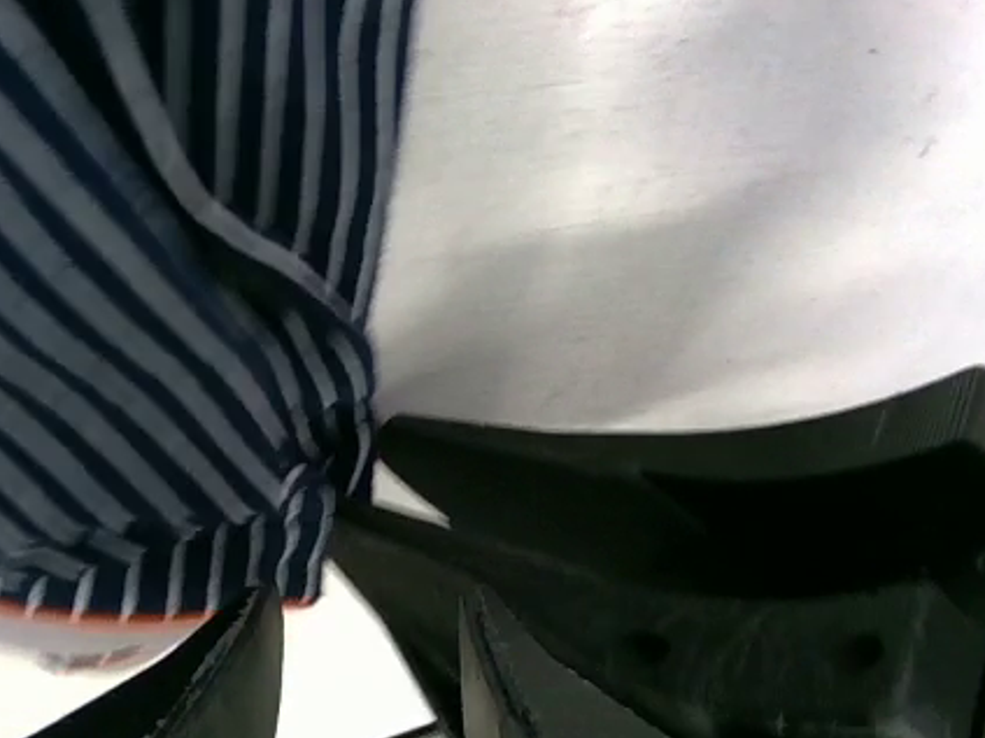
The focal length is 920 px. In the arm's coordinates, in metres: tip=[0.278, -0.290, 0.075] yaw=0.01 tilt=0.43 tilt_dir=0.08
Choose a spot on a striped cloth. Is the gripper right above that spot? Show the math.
Striped cloth: pixel (50, 180)
Spot straight below the gripper: (292, 438)
Gap right in the picture ≈ -0.028 m
Gap up in the picture ≈ 0.058 m
Picture right, in the arm's axes = (cos(yaw), sin(yaw)) = (cos(0.01), sin(0.01)) = (1.000, 0.010)
Picture up, in the arm's axes = (-sin(yaw), cos(yaw)) = (-0.010, 1.000)
Move = gap right × picture right + gap up × picture up = -0.028 × (1.000, 0.010) + 0.058 × (-0.010, 1.000) = (-0.029, 0.058) m
Target = tip + move = (0.278, -0.290) + (-0.029, 0.058) = (0.249, -0.232) m
Length of the move = √((-0.029)² + 0.058²) = 0.065 m
Lined up (within 0.02 m)? 0.065 ≥ 0.02, so no
